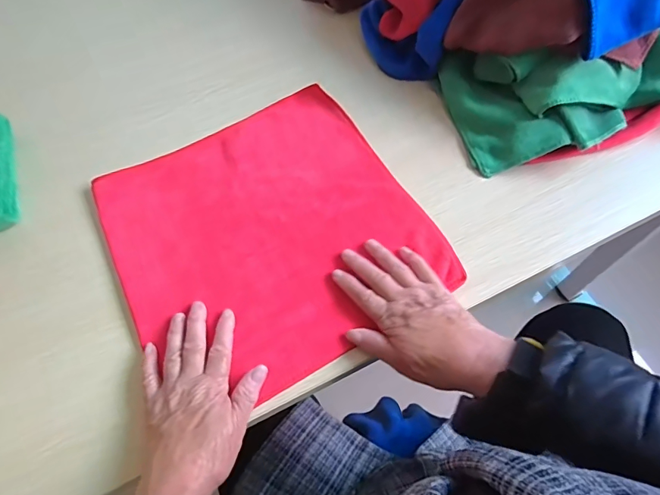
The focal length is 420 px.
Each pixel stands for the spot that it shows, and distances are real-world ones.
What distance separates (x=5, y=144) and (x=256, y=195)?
1.105 feet

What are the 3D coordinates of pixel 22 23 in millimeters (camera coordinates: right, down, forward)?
(-785, -572, 1084)

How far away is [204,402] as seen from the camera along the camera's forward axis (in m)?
0.358

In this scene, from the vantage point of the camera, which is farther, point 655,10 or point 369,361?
point 655,10

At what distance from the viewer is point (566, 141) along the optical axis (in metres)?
0.467

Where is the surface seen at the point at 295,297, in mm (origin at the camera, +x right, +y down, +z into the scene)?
(-35, 50, 427)

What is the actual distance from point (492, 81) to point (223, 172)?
0.351 meters

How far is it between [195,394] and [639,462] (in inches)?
12.85

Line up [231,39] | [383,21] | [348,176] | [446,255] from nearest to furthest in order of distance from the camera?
[446,255] < [348,176] < [383,21] < [231,39]

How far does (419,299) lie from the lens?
391 millimetres

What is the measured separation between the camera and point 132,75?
79.4cm

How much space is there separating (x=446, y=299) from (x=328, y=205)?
164 mm

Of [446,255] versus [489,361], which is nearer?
[489,361]

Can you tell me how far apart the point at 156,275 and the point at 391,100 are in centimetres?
37.8

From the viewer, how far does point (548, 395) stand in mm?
302

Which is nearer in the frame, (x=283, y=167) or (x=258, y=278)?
(x=258, y=278)

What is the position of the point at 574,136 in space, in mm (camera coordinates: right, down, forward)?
(270, -122, 467)

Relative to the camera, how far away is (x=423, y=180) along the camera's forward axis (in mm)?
510

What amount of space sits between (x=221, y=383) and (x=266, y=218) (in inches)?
7.18

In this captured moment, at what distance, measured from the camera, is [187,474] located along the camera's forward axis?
0.322m

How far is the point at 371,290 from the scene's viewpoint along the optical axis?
406 millimetres

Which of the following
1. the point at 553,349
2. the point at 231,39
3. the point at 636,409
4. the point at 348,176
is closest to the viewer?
the point at 636,409

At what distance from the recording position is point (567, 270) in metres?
1.245
